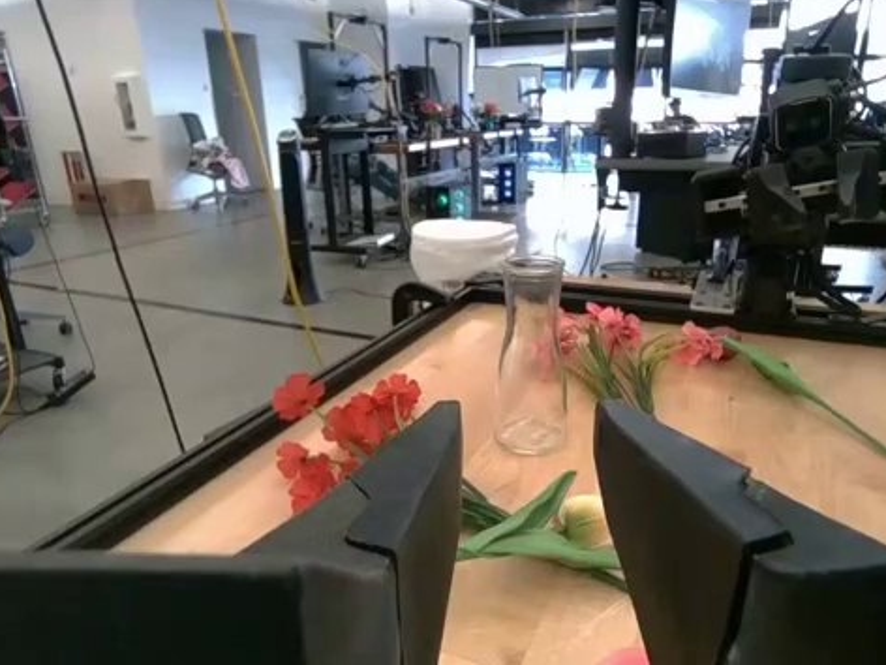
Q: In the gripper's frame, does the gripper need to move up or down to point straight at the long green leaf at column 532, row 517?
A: down
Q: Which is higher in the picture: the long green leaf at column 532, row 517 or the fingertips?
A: the fingertips
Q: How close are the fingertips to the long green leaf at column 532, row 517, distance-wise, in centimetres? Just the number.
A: 24.9
